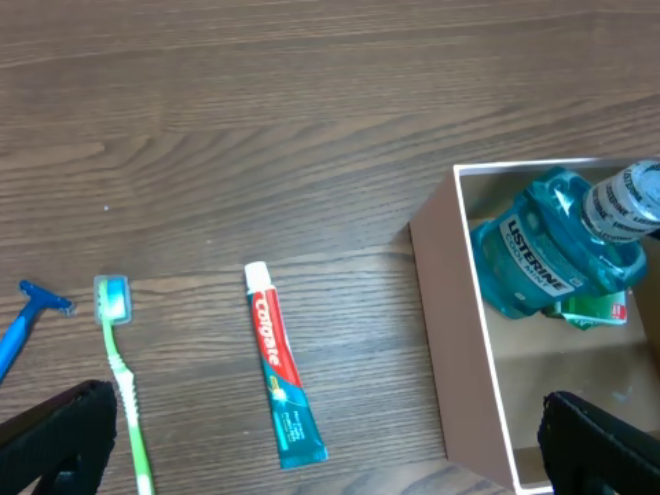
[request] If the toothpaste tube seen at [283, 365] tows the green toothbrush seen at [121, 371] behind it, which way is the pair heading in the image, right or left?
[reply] Right.
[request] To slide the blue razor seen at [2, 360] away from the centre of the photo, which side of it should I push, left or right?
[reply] Right.
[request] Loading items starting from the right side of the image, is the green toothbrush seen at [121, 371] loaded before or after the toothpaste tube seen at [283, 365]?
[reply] After.
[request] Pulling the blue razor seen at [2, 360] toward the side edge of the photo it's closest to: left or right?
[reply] Left.
